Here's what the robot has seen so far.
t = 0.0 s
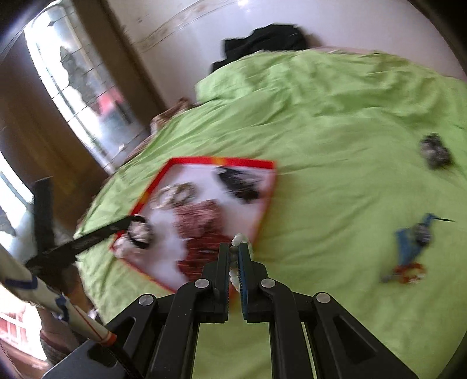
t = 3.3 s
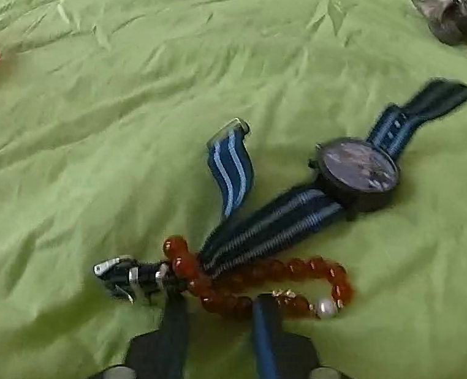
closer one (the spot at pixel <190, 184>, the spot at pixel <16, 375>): The spot at pixel <16, 375>.
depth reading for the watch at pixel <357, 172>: 0.15 metres.
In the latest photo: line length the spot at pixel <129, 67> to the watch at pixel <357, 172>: 0.15 metres.
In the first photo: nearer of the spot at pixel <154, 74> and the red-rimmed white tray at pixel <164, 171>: The red-rimmed white tray at pixel <164, 171>.
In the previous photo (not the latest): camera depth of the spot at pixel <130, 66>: 0.75 metres.
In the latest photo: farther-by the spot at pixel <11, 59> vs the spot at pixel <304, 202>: 0.11 metres.
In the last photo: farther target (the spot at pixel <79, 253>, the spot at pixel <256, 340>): The spot at pixel <79, 253>.
